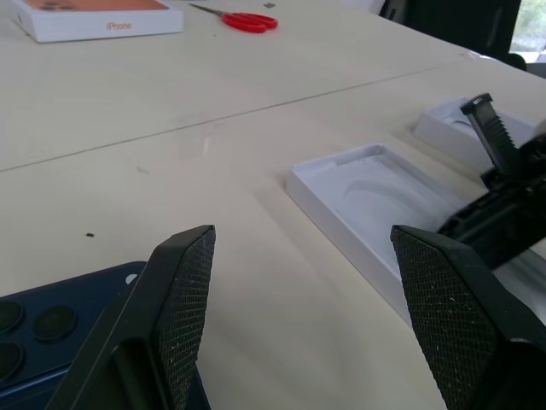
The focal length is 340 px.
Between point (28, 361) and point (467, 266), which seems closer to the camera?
point (467, 266)

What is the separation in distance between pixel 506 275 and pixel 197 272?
19.6 centimetres

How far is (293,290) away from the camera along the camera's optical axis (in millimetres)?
172

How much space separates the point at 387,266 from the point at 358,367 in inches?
2.29

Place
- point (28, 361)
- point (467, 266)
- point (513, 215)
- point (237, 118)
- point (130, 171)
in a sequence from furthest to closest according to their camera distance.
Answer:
point (237, 118) → point (130, 171) → point (513, 215) → point (28, 361) → point (467, 266)

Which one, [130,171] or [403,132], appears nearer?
[130,171]

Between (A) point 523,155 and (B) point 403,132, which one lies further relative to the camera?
(B) point 403,132

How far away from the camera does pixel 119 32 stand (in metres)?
0.398

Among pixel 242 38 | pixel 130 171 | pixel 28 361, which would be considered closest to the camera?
pixel 28 361

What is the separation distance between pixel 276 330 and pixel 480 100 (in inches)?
6.30

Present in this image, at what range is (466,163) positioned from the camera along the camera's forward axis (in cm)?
30.4

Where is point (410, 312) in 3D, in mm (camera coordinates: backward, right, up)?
(-91, 37, -29)

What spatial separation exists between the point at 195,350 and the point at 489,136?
0.184 m

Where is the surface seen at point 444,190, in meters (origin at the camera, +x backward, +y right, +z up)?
(-0.253, 0.128, 0.012)

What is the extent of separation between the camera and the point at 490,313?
0.060 meters

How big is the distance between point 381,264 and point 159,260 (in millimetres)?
137

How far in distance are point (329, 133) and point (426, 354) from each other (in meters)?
0.248

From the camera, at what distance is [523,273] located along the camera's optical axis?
20.2 cm

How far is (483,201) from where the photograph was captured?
0.590 ft

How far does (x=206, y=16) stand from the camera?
20.48 inches

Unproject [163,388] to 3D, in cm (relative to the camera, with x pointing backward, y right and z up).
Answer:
(-6.2, -2.1, -3.4)

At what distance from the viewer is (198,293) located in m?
0.085

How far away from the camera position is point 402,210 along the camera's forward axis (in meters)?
0.233
